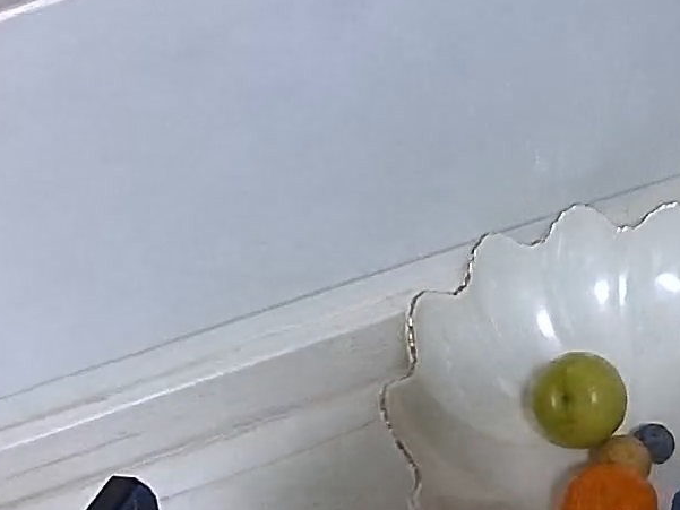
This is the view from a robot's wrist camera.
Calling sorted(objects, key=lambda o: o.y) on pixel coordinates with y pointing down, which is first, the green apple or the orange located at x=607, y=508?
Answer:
The green apple
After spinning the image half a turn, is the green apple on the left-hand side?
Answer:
Yes
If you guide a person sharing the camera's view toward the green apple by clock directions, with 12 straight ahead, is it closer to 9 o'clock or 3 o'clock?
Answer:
3 o'clock
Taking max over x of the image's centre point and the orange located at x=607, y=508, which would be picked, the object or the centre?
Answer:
The object
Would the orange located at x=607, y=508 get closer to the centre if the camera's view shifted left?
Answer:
No
